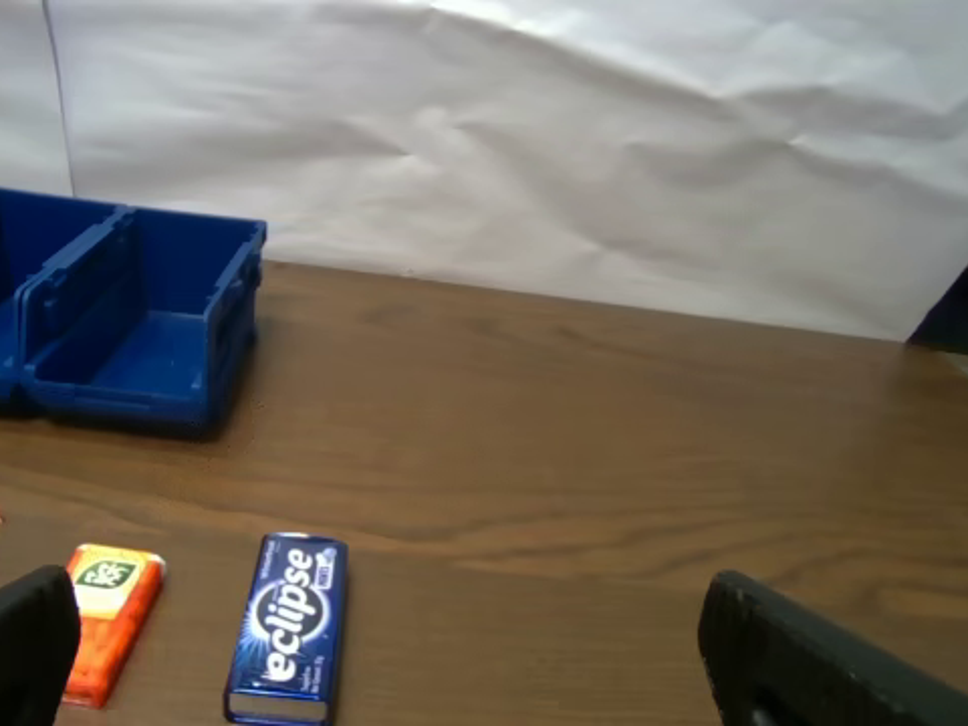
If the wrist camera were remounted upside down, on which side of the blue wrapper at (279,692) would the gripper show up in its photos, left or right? Left.
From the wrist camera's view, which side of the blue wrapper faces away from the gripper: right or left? Left.
